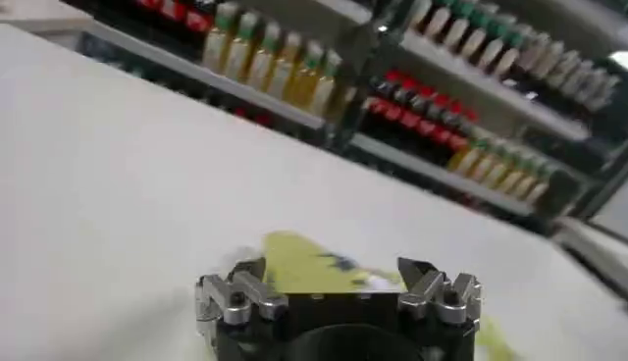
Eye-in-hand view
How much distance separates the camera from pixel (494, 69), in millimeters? about 1148 millimeters
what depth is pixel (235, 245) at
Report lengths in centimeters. about 29.5 centimeters
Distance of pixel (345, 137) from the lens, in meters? about 1.060 meters
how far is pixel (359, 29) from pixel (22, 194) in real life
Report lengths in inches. about 42.3 inches
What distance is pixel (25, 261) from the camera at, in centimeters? about 20.0 centimeters
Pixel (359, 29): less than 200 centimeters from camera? yes
